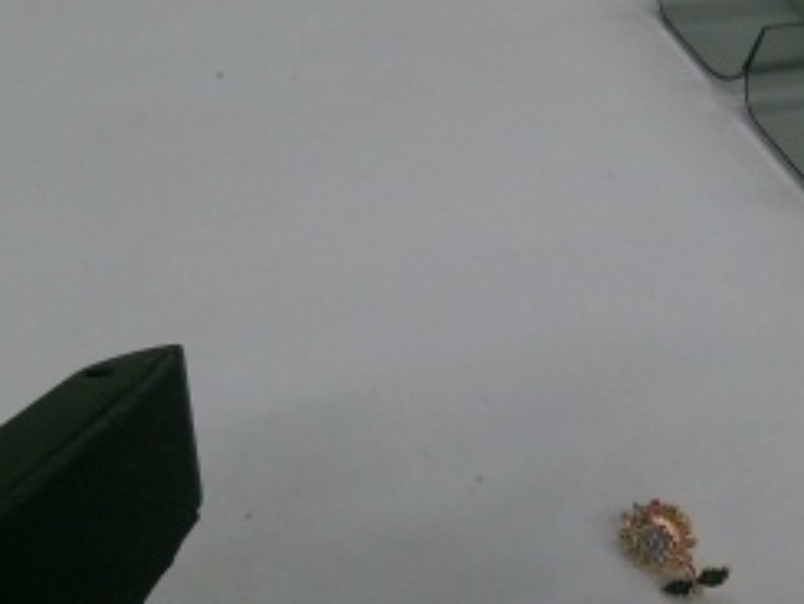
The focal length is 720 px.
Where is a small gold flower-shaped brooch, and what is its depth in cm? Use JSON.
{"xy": [654, 523], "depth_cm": 14.1}
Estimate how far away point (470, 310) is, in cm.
17.5
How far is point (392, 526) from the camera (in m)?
0.14
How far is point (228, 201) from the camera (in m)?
0.18
